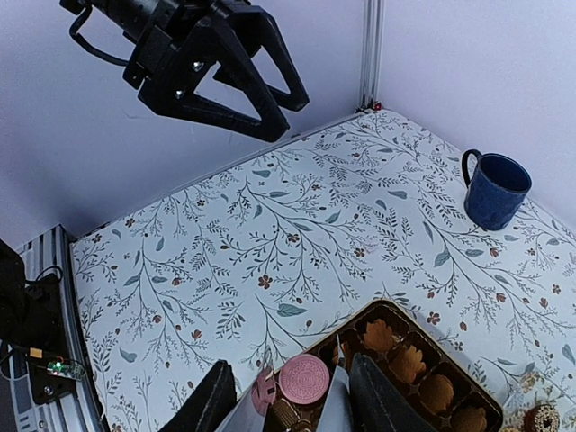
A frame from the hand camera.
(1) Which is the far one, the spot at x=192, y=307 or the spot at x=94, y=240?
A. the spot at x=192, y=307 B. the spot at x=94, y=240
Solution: B
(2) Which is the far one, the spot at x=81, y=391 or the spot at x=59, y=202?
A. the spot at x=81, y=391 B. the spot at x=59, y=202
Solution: B
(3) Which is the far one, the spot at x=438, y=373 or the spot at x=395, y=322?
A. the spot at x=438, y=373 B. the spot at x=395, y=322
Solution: B
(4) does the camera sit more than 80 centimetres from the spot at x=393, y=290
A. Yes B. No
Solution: B
